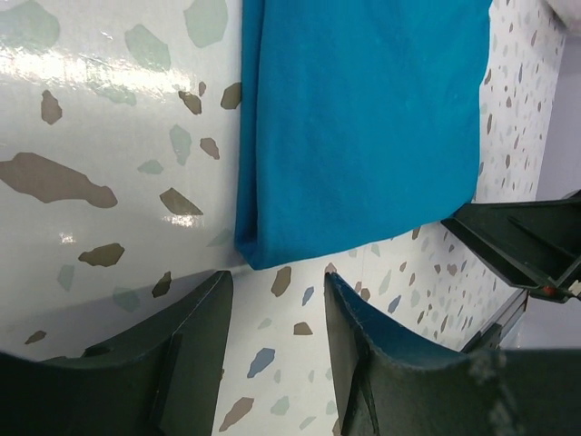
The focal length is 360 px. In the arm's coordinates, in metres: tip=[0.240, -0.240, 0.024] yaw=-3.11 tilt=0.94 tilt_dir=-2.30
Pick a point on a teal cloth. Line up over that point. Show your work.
Teal cloth: at (359, 129)
Spot straight below the gripper: (249, 267)
Error right in the image ≈ 0.048 m
Error up in the image ≈ 0.063 m
Image right, in the arm's axes = (cos(yaw), sin(yaw)) = (cos(-3.11), sin(-3.11)) = (-1.000, -0.032)
Image up, in the arm's axes = (-sin(yaw), cos(yaw)) = (0.032, -1.000)
Move = error right × image right + error up × image up = 0.048 × (-1.000, -0.032) + 0.063 × (0.032, -1.000) = (-0.046, -0.065) m
Target = tip + move = (0.240, -0.240) + (-0.046, -0.065) = (0.194, -0.305) m
Length of the move = √((-0.046)² + (-0.065)²) = 0.080 m
Lined up already (within 0.02 m)? 0.080 ≥ 0.02, so no
